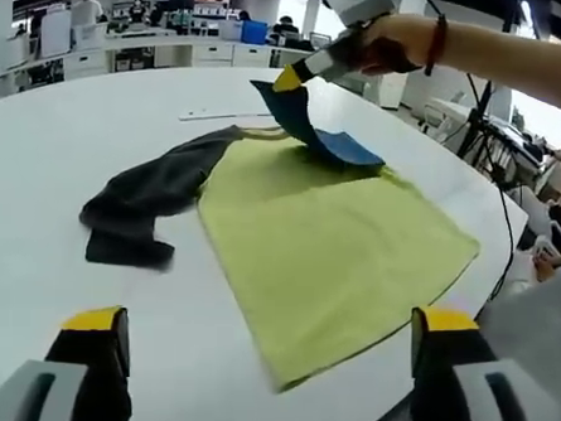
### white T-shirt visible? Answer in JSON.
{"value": false}

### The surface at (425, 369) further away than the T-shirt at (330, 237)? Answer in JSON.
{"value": false}

